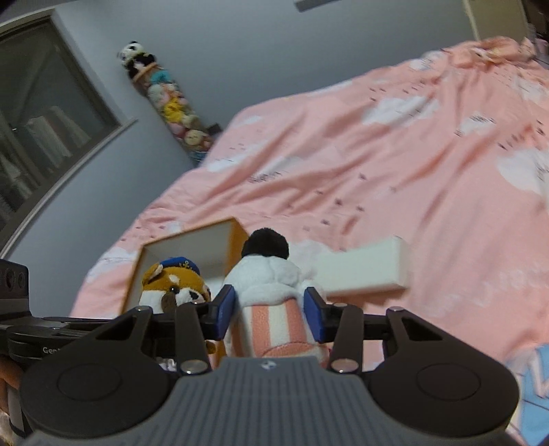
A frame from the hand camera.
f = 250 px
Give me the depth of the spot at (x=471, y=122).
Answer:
Roughly 43.1 cm.
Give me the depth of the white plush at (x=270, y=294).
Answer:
Roughly 11.8 cm.
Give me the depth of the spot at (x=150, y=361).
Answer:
Roughly 5.5 cm.
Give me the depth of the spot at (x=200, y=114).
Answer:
Roughly 212.4 cm.
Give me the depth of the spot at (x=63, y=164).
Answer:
Roughly 130.7 cm.
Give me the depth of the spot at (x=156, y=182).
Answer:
Roughly 195.1 cm.
